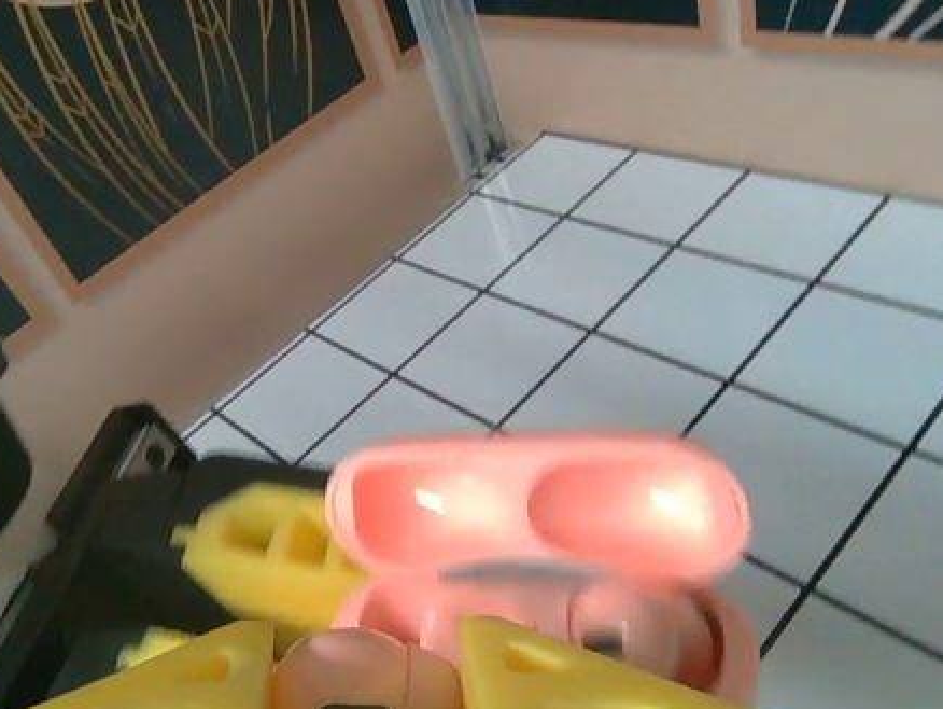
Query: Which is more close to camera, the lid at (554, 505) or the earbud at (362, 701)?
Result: earbud
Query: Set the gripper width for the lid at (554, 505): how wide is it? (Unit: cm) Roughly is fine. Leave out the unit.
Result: 2
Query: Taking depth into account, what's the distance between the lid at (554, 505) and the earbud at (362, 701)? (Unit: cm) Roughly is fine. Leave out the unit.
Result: 5
